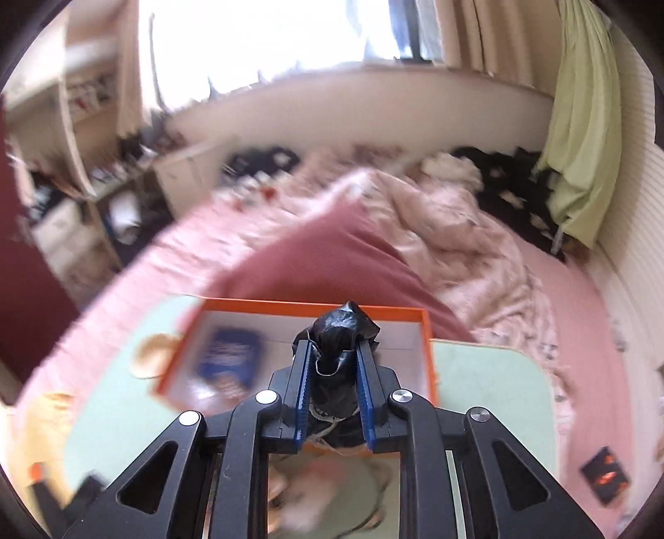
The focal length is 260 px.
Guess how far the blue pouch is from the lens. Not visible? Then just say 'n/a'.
249 millimetres.

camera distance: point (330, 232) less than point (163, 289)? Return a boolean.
True

